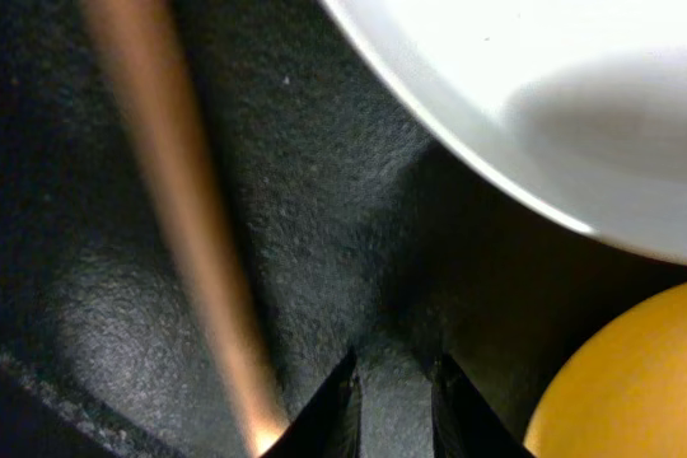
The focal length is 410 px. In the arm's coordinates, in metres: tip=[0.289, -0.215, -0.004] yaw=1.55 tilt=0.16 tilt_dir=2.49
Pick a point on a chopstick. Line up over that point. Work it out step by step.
Chopstick: pixel (131, 24)
Where the gripper would land: (393, 368)
Error right in the picture ≈ -0.045 m
Error up in the picture ≈ 0.073 m
Picture right, in the arm's axes = (cos(yaw), sin(yaw)) = (cos(1.55), sin(1.55)) = (0.021, 1.000)
Picture up, in the arm's axes = (-sin(yaw), cos(yaw)) = (-1.000, 0.021)
Move = error right × picture right + error up × picture up = -0.045 × (0.021, 1.000) + 0.073 × (-1.000, 0.021) = (-0.074, -0.043) m
Goal = tip + move = (0.289, -0.215) + (-0.074, -0.043) = (0.215, -0.258) m
Length of the move = √((-0.074)² + (-0.043)²) = 0.086 m
Lined up to begin with (within 0.02 m)? 0.086 ≥ 0.02, so no
